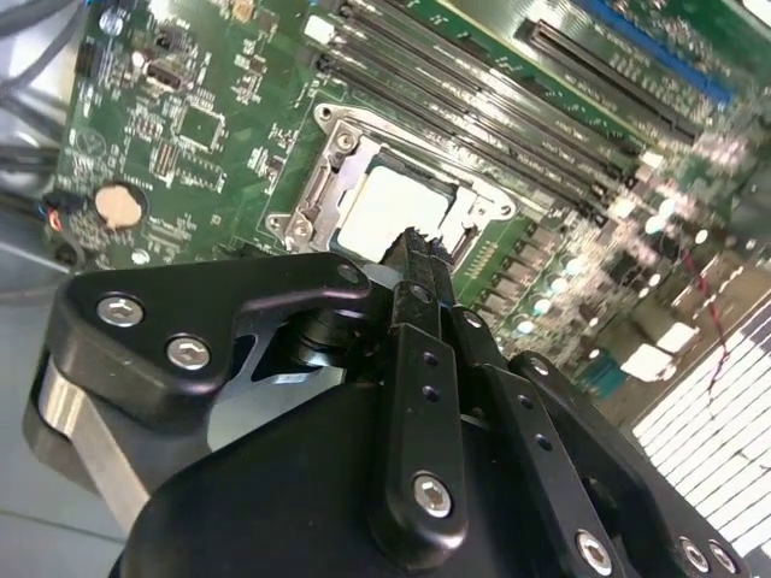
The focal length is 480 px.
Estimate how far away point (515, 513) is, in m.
0.073
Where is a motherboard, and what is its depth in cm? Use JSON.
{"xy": [574, 143], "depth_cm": 21.0}
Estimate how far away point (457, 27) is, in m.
0.168
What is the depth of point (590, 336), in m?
0.266
